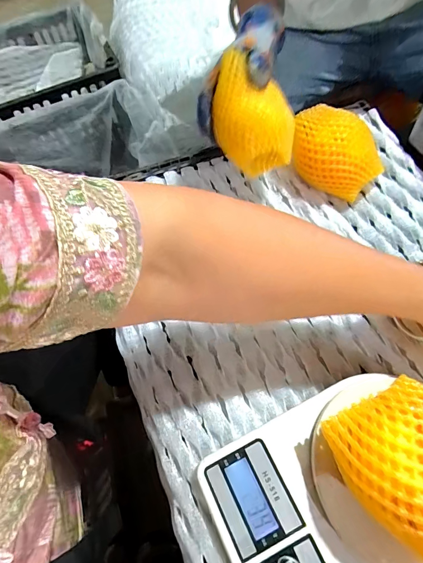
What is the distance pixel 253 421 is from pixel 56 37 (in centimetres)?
113.1

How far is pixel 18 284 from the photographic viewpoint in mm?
139

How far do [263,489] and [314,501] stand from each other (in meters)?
0.039

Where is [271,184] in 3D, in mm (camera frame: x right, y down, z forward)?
(76, -123, 406)

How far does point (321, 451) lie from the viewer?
25.1 cm

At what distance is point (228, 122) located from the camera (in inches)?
12.65

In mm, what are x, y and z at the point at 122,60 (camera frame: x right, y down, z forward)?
(-209, -520, 749)

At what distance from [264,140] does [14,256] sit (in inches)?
10.02

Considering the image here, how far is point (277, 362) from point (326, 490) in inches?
4.26

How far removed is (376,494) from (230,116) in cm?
32.9

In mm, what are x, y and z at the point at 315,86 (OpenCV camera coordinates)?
(182, -341, 557)

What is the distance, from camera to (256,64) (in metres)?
0.315

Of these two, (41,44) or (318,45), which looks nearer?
(318,45)

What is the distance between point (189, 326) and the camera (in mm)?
330

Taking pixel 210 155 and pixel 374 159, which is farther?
pixel 210 155

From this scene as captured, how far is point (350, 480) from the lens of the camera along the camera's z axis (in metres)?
0.211

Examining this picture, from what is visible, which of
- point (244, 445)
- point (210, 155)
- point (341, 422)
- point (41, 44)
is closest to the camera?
point (341, 422)

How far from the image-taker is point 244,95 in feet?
1.000

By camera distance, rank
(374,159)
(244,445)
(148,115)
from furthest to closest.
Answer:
(148,115), (374,159), (244,445)

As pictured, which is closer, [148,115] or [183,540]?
[183,540]

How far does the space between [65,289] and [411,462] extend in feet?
0.728

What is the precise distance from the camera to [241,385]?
30.1 centimetres

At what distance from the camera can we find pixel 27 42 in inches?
34.20
